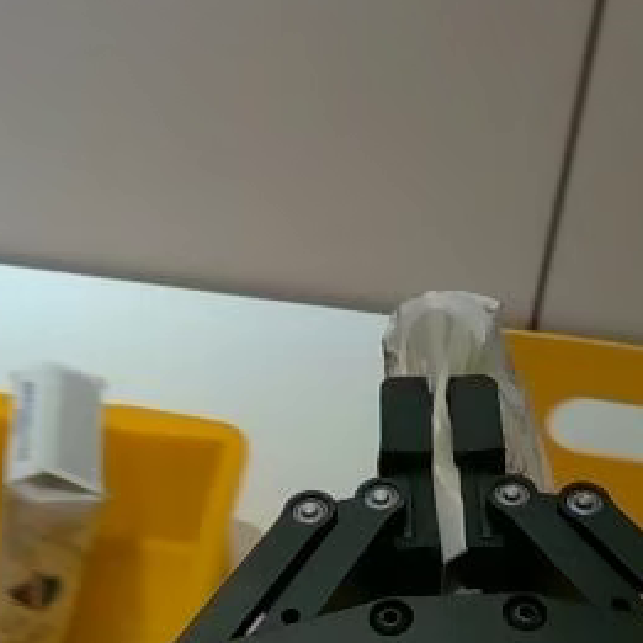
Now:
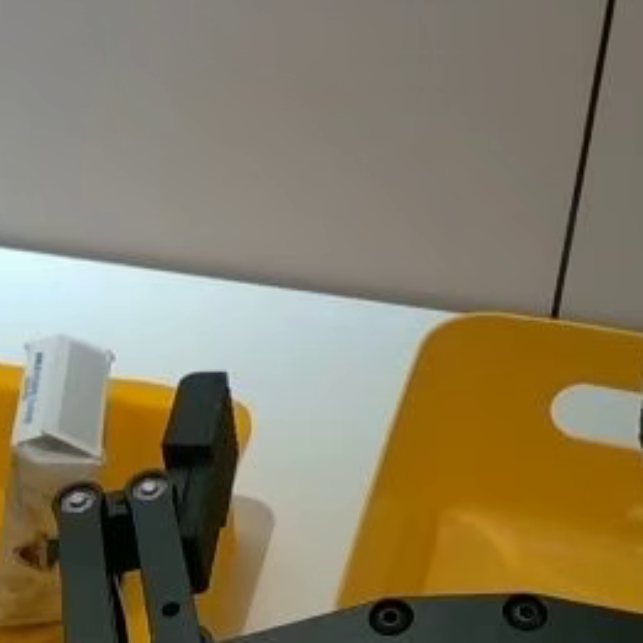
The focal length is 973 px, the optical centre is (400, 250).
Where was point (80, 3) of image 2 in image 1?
[49, 7]
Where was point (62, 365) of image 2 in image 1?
[55, 396]
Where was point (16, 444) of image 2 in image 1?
[10, 482]
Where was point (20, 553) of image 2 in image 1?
[14, 593]
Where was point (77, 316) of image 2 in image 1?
[56, 335]
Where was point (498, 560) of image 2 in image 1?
hidden
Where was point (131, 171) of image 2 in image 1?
[102, 179]
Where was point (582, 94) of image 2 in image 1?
[569, 101]
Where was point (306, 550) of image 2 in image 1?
hidden
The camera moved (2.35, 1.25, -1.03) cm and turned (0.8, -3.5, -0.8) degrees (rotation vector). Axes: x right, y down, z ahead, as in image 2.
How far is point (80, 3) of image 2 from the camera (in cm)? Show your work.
Match in image 1: (49, 7)
Lens distortion: small
With the camera's turn undone = (49, 7) rotated by (-0.8, 3.5, 0.8) degrees = (119, 22)
Disparity in x = 119 - 80 = 39 px
Pixels from centre = 119 - 400 = -281 px
Depth = (focal length * move right - pixels from centre * move ahead) / disparity = (973 * 2.35 - (-281) * (-1.03)) / 39 = (2286.55 - 289.43) / 39 = 1997.12 / 39 = 51.2 cm
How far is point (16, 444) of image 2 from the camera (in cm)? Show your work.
Match in image 1: (10, 482)
Lens distortion: small
With the camera's turn undone = (10, 482) rotated by (-0.8, 3.5, 0.8) degrees = (73, 486)
Disparity in x = 73 - 16 = 57 px
Pixels from centre = 73 - 400 = -327 px
Depth = (focal length * move right - pixels from centre * move ahead) / disparity = (973 * 2.35 - (-327) * (-1.03)) / 57 = (2286.55 - 336.81) / 57 = 1949.74 / 57 = 34.2 cm
